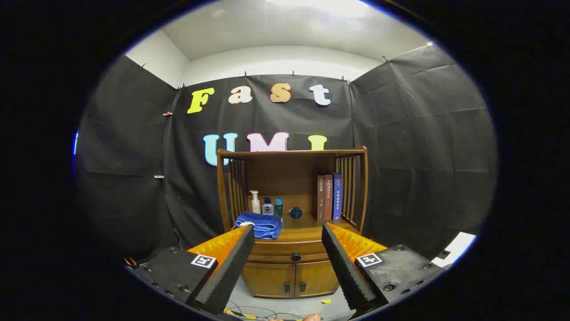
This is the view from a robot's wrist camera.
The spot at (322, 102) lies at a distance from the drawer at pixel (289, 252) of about 1389 mm.
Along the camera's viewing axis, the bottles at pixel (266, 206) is 724 mm out.
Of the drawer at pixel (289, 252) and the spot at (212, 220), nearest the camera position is the drawer at pixel (289, 252).
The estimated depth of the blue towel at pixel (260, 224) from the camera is 529 mm.
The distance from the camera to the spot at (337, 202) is 668 mm.
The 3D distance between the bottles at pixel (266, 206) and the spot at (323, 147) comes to 758 mm.
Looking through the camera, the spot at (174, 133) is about 1067 mm away.
